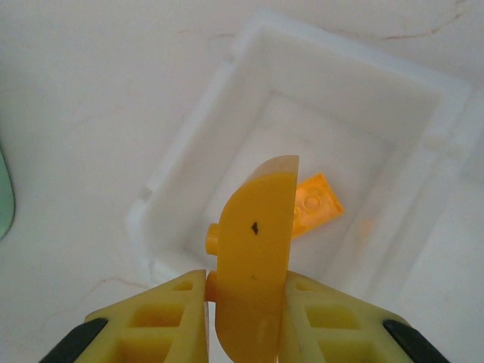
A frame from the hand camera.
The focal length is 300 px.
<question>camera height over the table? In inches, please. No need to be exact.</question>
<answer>The camera is 9 in above the table.</answer>
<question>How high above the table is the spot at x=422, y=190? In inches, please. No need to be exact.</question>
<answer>Relative to the table, the height of the spot at x=422, y=190 is 3 in.</answer>
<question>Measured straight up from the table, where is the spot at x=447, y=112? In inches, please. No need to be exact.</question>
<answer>The spot at x=447, y=112 is 3 in above the table.</answer>
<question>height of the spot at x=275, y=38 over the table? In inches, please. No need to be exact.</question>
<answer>The spot at x=275, y=38 is 3 in above the table.</answer>
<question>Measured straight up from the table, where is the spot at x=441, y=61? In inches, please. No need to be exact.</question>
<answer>Measured up from the table, the spot at x=441, y=61 is at 0 in.</answer>
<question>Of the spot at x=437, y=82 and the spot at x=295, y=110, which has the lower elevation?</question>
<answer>The one that's lower is the spot at x=295, y=110.</answer>
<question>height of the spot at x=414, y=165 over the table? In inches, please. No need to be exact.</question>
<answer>The spot at x=414, y=165 is 3 in above the table.</answer>
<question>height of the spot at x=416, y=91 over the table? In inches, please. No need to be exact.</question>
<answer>Measured up from the table, the spot at x=416, y=91 is at 3 in.</answer>
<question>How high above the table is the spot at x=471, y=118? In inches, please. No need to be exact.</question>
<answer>Measured up from the table, the spot at x=471, y=118 is at 3 in.</answer>
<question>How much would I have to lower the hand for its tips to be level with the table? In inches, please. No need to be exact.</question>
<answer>The fingertips are 5 in off the table.</answer>
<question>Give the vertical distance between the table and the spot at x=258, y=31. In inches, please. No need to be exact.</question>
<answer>Relative to the table, the height of the spot at x=258, y=31 is 3 in.</answer>
